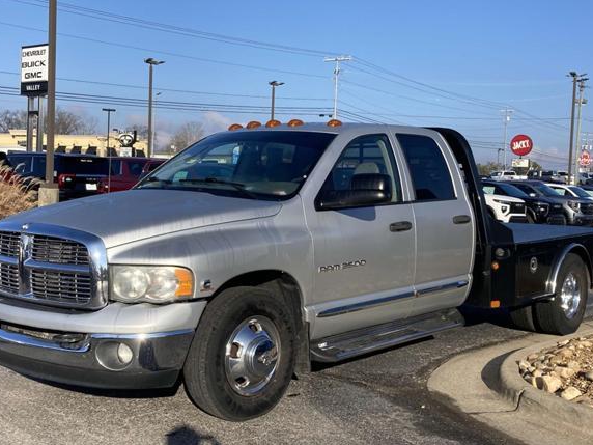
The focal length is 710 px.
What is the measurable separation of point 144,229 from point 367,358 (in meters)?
2.85

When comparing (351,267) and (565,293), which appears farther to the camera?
(565,293)

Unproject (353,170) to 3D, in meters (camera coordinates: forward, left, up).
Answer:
(5.37, -0.43, 0.39)

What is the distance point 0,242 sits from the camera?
4.59m

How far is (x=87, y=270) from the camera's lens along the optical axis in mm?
4026

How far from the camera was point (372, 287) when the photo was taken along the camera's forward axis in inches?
208

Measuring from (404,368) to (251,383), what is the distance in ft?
6.33

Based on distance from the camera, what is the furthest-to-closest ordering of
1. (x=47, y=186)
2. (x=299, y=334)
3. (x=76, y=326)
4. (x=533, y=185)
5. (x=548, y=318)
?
(x=533, y=185)
(x=47, y=186)
(x=548, y=318)
(x=299, y=334)
(x=76, y=326)

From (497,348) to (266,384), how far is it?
10.0 feet

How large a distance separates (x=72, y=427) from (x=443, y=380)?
9.52 ft

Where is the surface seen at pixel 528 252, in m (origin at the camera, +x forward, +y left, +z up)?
(6.57, -2.14, -0.28)

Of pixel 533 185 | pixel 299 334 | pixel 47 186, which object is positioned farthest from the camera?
pixel 533 185

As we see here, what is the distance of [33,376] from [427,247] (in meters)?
3.12

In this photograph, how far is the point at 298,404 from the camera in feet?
16.3

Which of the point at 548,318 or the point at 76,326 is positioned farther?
the point at 548,318

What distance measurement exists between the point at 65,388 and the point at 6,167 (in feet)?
30.5

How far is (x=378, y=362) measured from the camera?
6.15 m

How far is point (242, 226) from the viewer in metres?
4.47

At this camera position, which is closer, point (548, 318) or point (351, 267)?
point (351, 267)

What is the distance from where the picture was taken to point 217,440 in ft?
13.9

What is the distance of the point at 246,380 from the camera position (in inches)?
176

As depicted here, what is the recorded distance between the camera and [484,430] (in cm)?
467

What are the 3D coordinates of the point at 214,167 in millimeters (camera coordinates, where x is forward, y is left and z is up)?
(5448, 636, 424)
